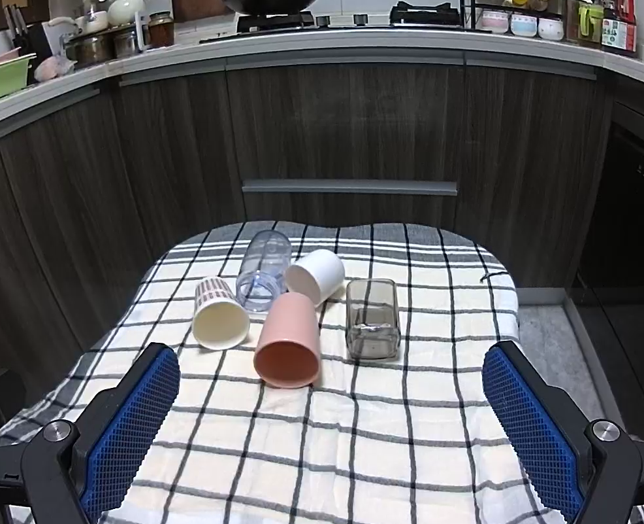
what depth is the point at (139, 502) at -> 31.8 centimeters
Give the depth of the checked cloth at pixel (325, 453) relative to the camera. -> 37.4 centimeters
Estimate the camera's range to the point at (382, 167). -> 102.0 centimeters
Depth estimate for the point at (86, 37), please. -> 123.6 centimeters
